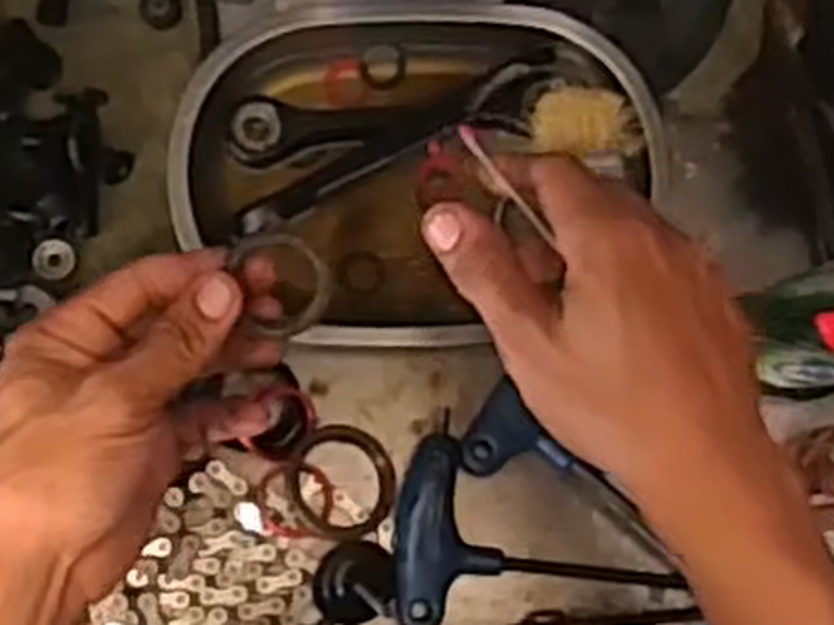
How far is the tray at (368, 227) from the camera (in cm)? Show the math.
Edges: (168, 177), (661, 177)
True size ≈ 22.6 cm
Size in the image = 661 - 168 = 493 px
Focal length ≈ 1300 px
Distance = focal length × true size / size in the image = 1300 × 22.6 / 493 = 59.6 cm
